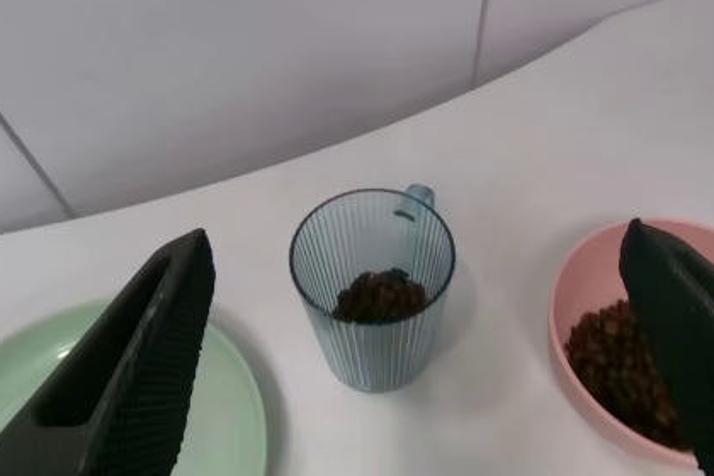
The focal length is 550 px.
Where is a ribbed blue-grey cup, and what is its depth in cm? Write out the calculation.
Location: (374, 228)
Opposite edges: (345, 192), (420, 373)
Span in pixels = √((420 - 345)² + (373 - 192)²) = 196 px
Physical span ≈ 11.9 cm
Depth = focal length · physical span / span in pixels = 550 · 11.9 / 196 = 33.4 cm
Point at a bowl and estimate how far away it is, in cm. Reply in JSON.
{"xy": [590, 288], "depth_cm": 34.1}
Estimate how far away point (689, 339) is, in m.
0.094
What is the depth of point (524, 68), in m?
0.519
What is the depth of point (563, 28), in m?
0.547
